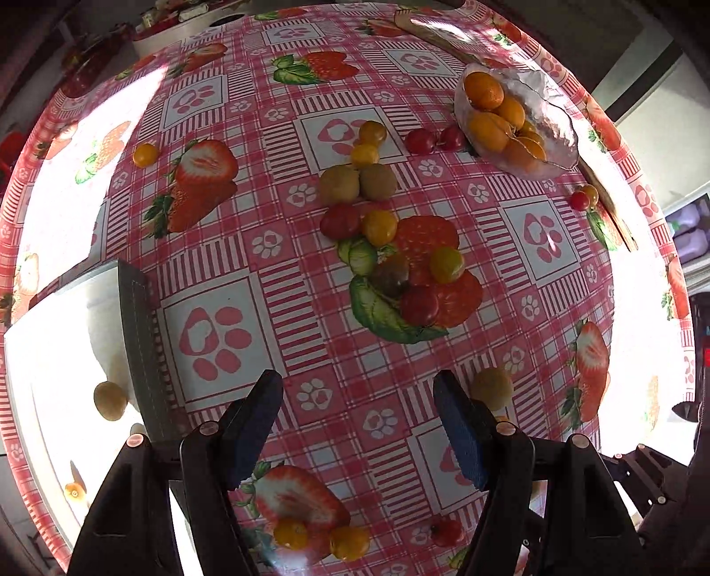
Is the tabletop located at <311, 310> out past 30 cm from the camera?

no

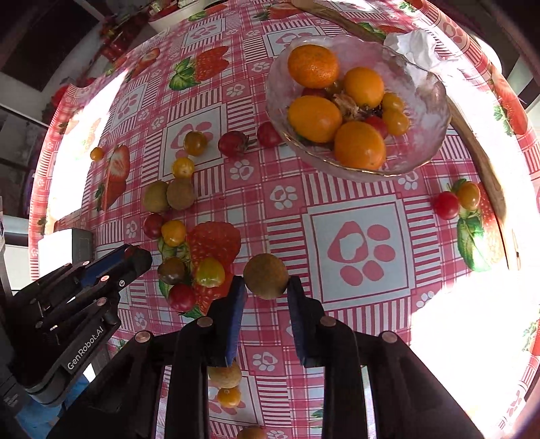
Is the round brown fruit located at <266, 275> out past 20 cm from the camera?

no

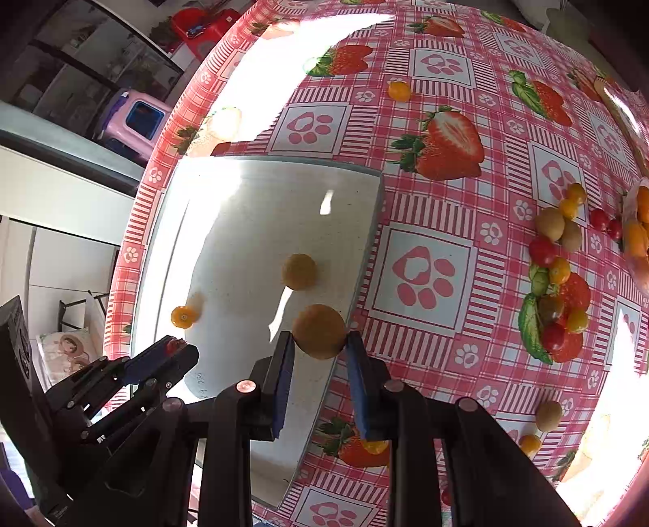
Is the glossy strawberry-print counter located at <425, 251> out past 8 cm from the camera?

yes

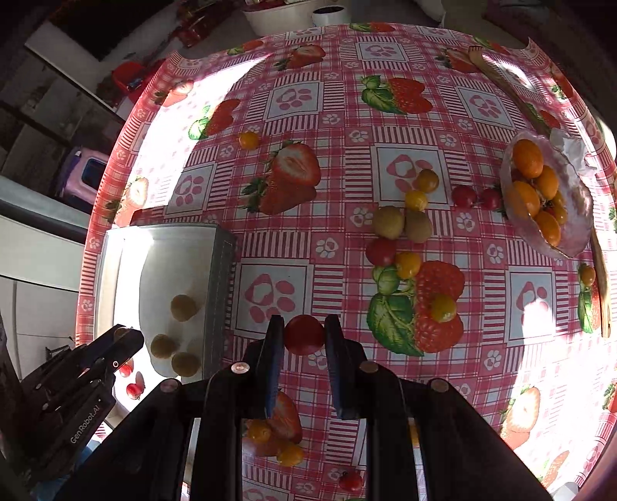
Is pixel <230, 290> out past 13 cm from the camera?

yes

